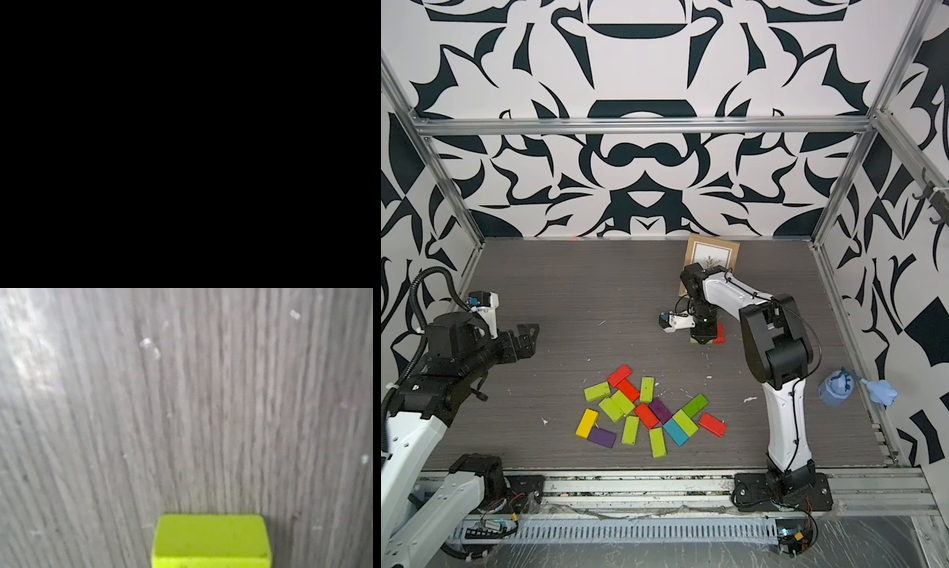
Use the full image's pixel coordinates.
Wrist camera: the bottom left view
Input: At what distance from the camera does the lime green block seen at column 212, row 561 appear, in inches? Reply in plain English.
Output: The range from the camera to the lime green block seen at column 212, row 561 is 2.7 in.
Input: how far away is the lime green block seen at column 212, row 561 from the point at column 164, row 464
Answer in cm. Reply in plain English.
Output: From the point at column 164, row 464 to the lime green block seen at column 212, row 561 it is 2.5 cm.
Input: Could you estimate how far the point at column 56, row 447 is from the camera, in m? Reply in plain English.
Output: The estimated depth of the point at column 56, row 447 from the camera is 0.077 m.
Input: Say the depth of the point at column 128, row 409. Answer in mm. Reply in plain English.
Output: The range from the camera to the point at column 128, row 409 is 71 mm.
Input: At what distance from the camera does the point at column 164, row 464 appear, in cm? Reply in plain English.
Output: The point at column 164, row 464 is at a depth of 7.6 cm.
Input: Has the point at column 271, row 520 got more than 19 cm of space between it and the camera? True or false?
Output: false
